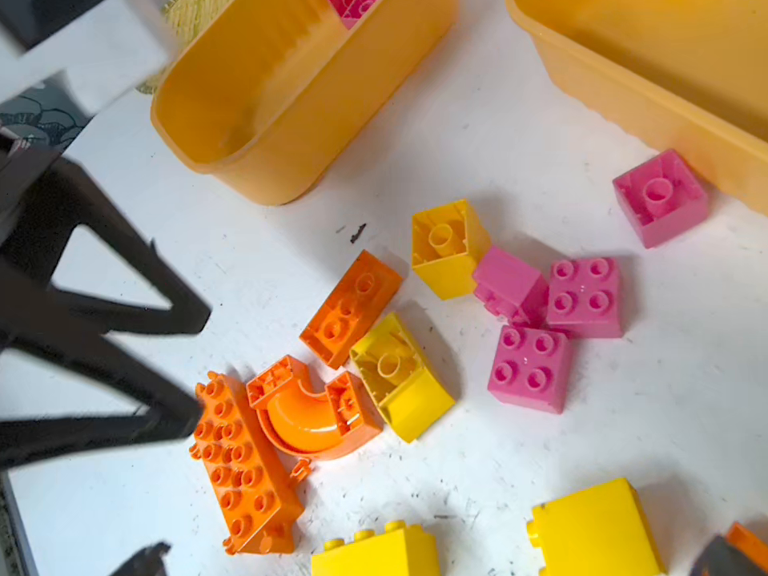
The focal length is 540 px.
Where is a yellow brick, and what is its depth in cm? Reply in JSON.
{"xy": [593, 538], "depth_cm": 19.8}
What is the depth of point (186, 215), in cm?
45.3
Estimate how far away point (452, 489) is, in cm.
26.0
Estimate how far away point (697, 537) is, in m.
0.211
